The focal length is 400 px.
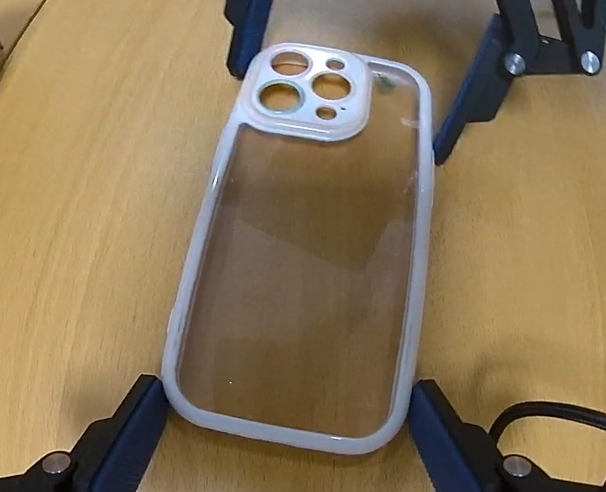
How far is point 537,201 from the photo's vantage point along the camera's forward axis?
0.480 feet

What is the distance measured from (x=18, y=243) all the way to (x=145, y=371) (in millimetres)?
77

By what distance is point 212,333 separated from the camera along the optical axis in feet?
0.41

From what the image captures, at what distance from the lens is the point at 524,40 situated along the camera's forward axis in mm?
102

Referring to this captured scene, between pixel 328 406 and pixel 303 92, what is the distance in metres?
0.11

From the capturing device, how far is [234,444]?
0.11 metres

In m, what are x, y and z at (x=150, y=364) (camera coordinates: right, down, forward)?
(-0.049, 0.038, 0.120)

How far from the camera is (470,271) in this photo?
135 mm

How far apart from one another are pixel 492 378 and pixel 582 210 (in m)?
0.09

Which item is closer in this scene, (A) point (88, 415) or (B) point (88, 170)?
(A) point (88, 415)

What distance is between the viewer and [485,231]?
141 millimetres

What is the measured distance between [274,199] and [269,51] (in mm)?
68

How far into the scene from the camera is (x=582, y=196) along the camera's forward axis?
149mm

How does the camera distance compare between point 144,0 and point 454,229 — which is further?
point 144,0

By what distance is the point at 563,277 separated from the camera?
136 millimetres

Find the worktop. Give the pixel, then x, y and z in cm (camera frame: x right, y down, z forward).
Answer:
[54,226], at (-9.7, -0.9, 13.6)

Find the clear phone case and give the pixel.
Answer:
(302,251)

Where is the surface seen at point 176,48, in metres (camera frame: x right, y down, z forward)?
(-0.058, -0.094, 0.168)

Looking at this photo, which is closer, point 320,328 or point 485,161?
point 320,328
